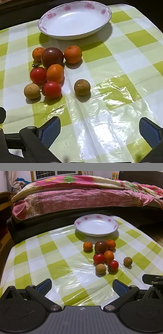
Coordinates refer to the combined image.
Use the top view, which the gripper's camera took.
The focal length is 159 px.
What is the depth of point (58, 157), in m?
0.178
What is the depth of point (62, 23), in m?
0.388
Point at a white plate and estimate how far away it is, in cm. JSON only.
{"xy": [49, 16], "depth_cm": 38.7}
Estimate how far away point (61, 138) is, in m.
0.197
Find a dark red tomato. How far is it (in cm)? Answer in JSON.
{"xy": [52, 57], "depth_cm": 26.7}
